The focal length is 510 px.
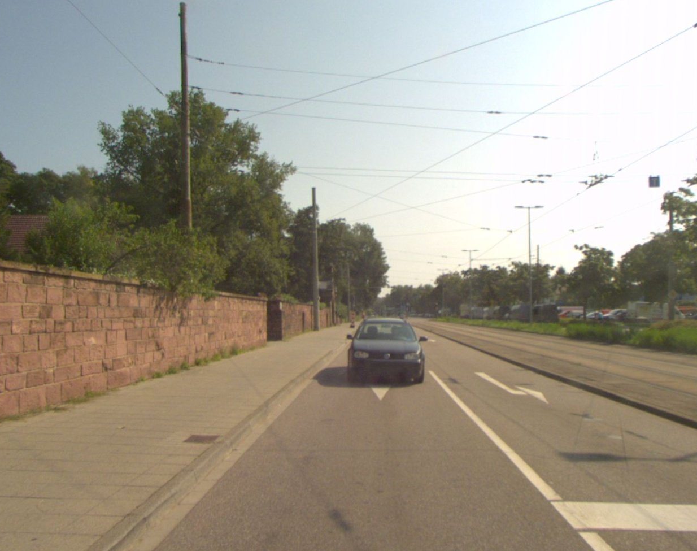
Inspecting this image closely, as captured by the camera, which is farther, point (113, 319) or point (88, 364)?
point (113, 319)

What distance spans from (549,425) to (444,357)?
12.0m

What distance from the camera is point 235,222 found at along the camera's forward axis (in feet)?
137

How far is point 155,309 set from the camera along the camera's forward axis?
35.3 feet

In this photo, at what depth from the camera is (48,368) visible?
731 centimetres

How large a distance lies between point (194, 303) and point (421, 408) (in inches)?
265

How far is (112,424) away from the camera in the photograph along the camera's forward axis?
6.88m

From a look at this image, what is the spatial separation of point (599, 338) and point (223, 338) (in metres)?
19.7

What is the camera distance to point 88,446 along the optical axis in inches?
229

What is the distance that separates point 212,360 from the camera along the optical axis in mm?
14148

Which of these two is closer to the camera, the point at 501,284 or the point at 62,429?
the point at 62,429

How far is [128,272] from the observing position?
12.9 m

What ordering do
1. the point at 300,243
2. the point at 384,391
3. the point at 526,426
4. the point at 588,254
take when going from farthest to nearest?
the point at 588,254 → the point at 300,243 → the point at 384,391 → the point at 526,426

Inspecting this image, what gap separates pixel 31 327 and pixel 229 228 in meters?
43.9

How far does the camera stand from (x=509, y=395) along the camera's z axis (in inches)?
415

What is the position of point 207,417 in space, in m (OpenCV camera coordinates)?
(-2.05, 2.08, 7.40)

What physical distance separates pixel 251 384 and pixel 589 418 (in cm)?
658

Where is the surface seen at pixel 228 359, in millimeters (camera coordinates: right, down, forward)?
(-3571, 2561, 15355)

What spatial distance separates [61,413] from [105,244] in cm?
508

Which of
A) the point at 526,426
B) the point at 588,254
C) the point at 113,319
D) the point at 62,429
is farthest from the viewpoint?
the point at 588,254

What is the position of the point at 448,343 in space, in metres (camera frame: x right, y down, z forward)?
(5.62, 3.86, 28.25)

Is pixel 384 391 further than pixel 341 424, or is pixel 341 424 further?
pixel 384 391

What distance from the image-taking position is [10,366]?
6.56 m
